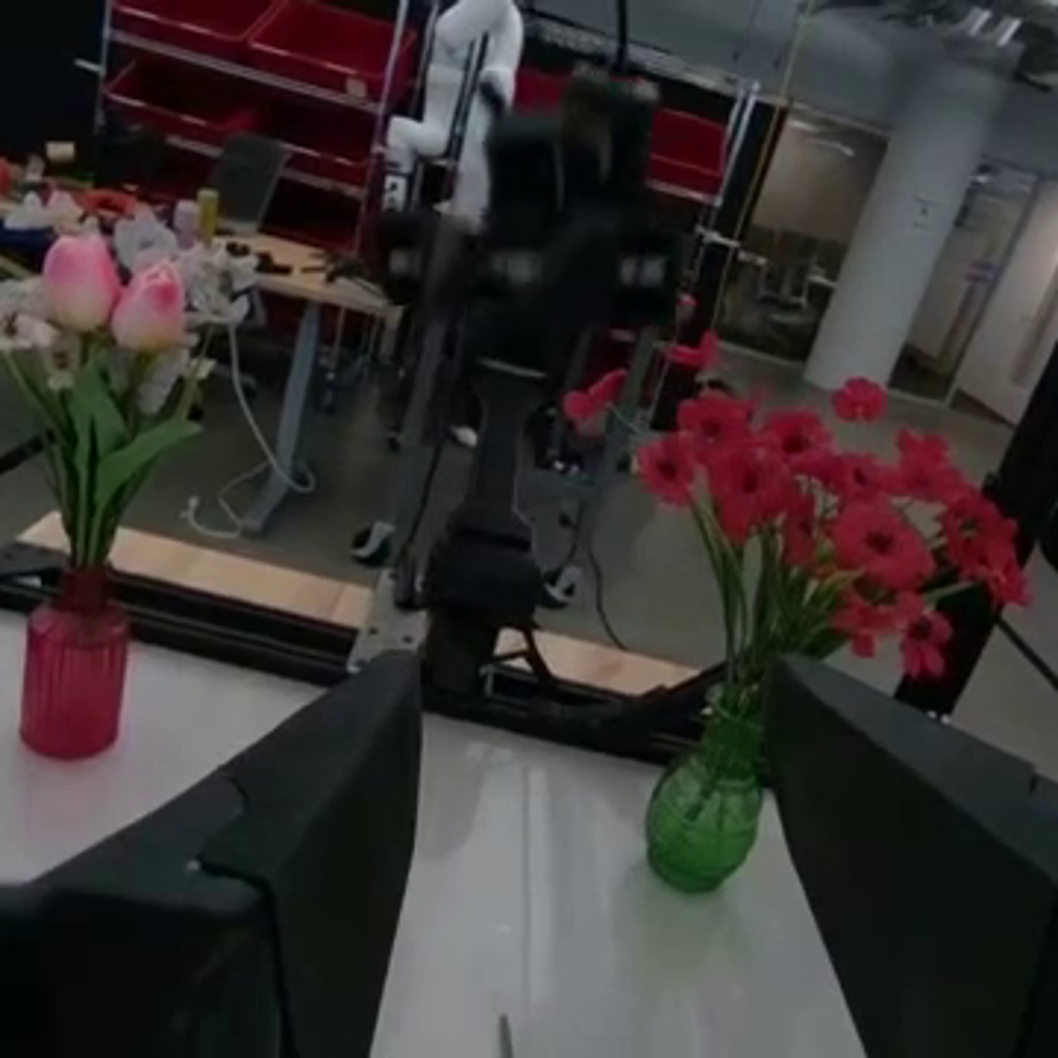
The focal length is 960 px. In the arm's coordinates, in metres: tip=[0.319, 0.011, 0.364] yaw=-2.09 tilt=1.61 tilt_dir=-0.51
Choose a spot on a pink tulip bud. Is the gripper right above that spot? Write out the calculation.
Pink tulip bud: at (77, 268)
Spot straight below the gripper: below the image
Gap right in the image ≈ -0.222 m
Gap up in the image ≈ 0.363 m
Image right, in the arm's axes = (cos(yaw), sin(yaw)) = (cos(-2.09), sin(-2.09)) = (-0.496, -0.868)
Image up, in the arm's axes = (-sin(yaw), cos(yaw)) = (0.868, -0.496)
Move = gap right * image right + gap up * image up = -0.222 * (-0.496, -0.868) + 0.363 * (0.868, -0.496) = (0.425, 0.013) m
Target = tip + move = (0.319, 0.011) + (0.425, 0.013) = (0.744, 0.024) m
Distance to move = sqrt(0.425^2 + 0.013^2) = 0.425 m
Lined up (within 0.02 m)? 0.425 >= 0.02, so no
